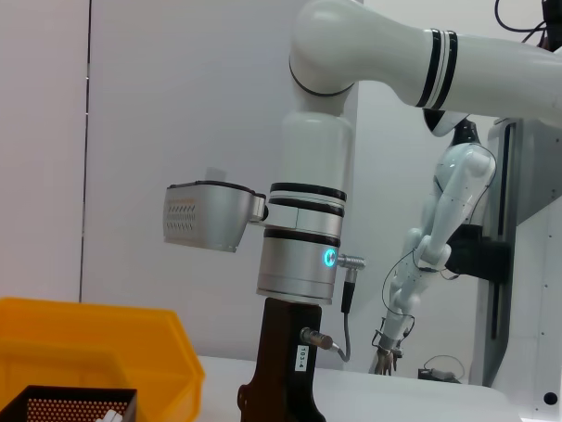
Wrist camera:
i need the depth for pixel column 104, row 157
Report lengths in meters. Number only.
0.84
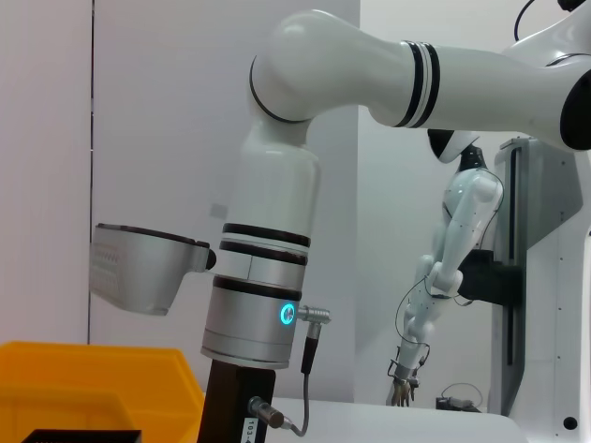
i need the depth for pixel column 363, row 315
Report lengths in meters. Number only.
2.28
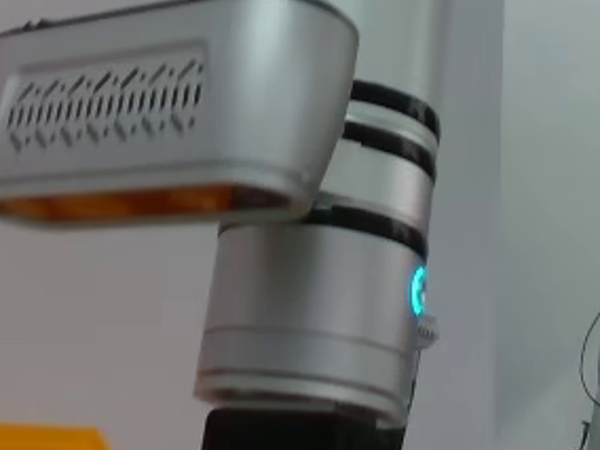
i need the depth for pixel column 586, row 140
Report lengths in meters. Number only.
2.22
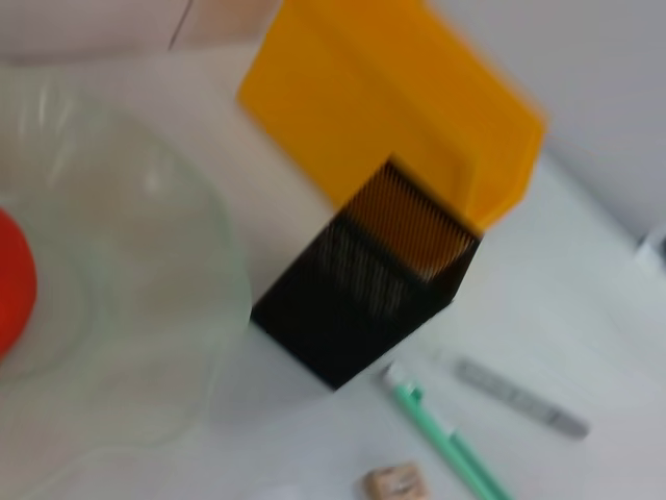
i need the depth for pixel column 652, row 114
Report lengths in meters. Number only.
0.70
